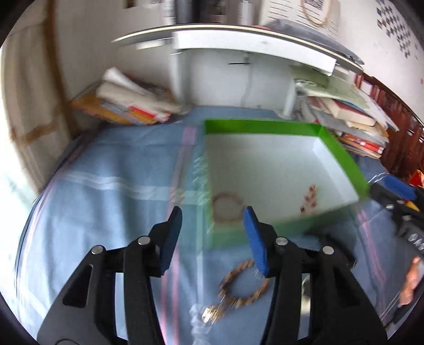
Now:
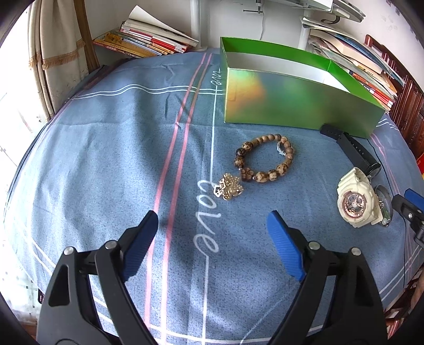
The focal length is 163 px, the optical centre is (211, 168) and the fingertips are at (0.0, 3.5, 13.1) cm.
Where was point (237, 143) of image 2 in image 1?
[221, 273]
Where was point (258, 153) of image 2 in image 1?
[239, 279]
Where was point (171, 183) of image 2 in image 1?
[170, 312]
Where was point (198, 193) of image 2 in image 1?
[190, 319]
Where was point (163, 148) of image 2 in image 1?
[158, 278]
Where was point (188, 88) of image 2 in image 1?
[171, 196]
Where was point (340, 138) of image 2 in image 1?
[322, 239]
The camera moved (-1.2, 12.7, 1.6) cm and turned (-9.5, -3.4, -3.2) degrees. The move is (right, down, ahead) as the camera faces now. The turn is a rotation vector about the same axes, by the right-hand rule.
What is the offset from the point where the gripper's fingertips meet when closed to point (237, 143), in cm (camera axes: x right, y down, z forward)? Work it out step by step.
In image 1: (221, 273)
Lens distortion: too large to triangulate
Depth ~ 17.7 cm
Right of the camera = (x - centre x) * depth / focal length = (237 - 211) * 17.7 / 163 = 2.8 cm
Down from the camera = (y - centre y) * depth / focal length = (143 - 168) * 17.7 / 163 = -2.7 cm
Offset = (right, down, depth) - fingertips = (2.8, -2.7, 17.7) - (0.0, 3.5, 13.1) = (2.8, -6.2, 4.6) cm
Between the fingers? no
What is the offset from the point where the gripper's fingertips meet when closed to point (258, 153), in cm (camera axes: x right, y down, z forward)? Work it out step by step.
In image 1: (239, 279)
Lens distortion: too large to triangulate
Depth ~ 16.8 cm
Right of the camera ~ 5.0 cm
Down from the camera ~ -1.6 cm
Offset = (right, down, depth) - fingertips = (5.0, -1.6, 16.8) - (0.0, 3.5, 13.1) = (5.0, -5.1, 3.7) cm
Between the fingers? no
